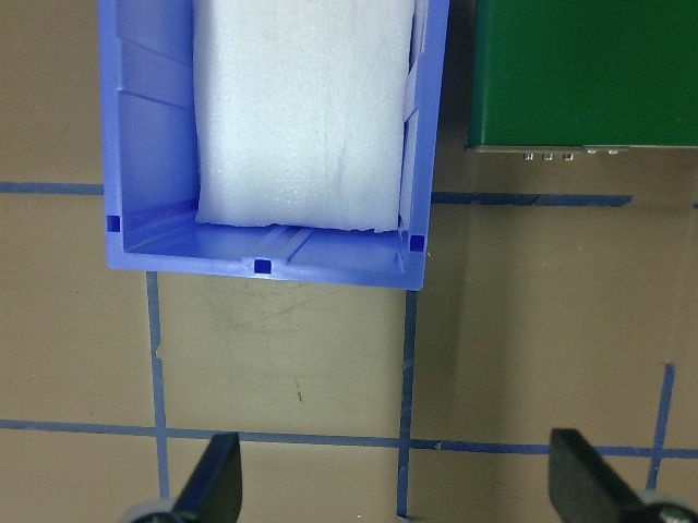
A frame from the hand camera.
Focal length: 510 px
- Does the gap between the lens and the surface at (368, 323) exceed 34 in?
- No
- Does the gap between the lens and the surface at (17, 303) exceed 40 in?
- No
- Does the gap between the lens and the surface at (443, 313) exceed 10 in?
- Yes
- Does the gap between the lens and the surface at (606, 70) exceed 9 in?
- Yes
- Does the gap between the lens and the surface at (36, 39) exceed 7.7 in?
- Yes
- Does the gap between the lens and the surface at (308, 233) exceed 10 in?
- Yes
